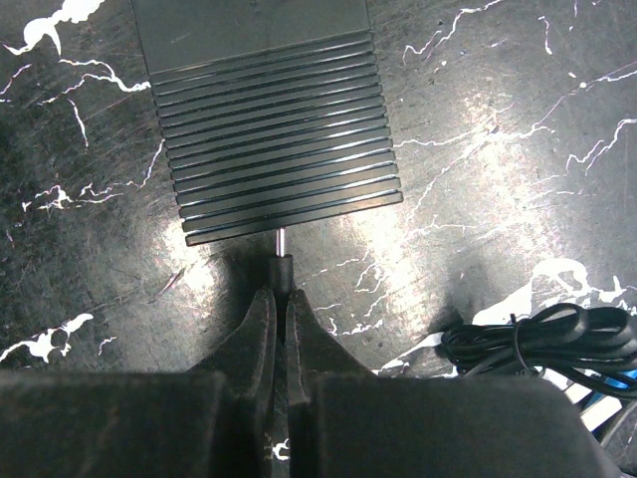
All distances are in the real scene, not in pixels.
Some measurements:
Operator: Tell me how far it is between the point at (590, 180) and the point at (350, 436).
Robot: 167 mm
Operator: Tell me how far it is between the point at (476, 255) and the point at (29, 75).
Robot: 168 mm
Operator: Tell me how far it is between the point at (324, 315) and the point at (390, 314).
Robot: 24 mm
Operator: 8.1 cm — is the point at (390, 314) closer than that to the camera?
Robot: no
